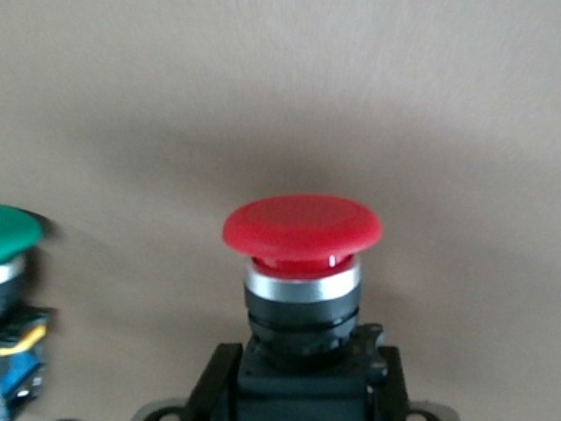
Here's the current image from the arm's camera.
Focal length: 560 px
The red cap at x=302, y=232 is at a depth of 15 cm.
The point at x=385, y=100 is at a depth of 19 cm.
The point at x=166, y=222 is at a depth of 21 cm.
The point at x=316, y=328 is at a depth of 14 cm.
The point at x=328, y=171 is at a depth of 20 cm.
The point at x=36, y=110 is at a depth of 21 cm.
